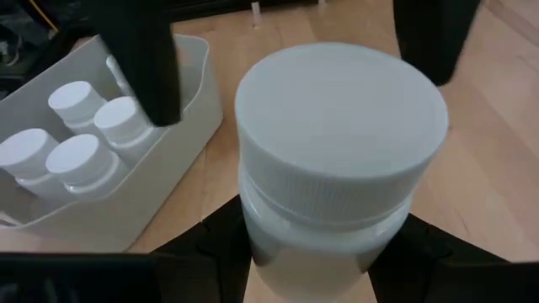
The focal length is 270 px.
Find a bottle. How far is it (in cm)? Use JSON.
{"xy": [82, 163], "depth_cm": 18.0}
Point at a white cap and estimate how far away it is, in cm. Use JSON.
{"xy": [341, 112], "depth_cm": 5.3}
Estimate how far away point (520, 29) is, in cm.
32.7
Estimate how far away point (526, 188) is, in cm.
20.7
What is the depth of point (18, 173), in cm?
19.2
